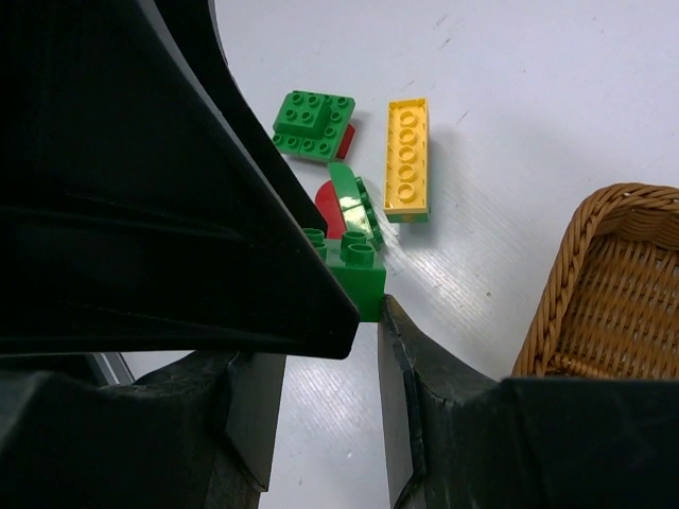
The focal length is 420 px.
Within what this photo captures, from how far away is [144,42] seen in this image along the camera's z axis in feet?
0.21

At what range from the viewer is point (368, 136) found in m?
0.39

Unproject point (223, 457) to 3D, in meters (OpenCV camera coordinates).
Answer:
(-0.022, 0.036, 0.073)

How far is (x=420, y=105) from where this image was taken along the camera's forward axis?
13.07 inches

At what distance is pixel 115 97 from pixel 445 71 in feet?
1.24

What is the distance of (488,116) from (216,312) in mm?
345

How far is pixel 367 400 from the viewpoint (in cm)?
32.0

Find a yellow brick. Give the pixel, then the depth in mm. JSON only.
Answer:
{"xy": [406, 158], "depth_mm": 317}

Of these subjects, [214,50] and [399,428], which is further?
[214,50]

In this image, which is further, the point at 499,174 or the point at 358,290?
the point at 499,174

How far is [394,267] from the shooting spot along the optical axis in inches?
13.65

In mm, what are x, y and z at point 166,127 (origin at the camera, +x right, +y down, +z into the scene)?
(-31, -21, 70)

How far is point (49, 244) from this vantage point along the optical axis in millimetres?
72

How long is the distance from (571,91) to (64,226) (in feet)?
1.29

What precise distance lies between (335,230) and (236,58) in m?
0.27

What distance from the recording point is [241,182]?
76 mm

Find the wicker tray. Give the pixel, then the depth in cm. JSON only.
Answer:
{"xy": [605, 277], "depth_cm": 29.3}

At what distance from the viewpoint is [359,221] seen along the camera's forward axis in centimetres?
33.4

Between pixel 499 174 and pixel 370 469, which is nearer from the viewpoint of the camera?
pixel 370 469

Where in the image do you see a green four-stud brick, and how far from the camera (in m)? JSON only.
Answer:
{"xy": [359, 278], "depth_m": 0.134}
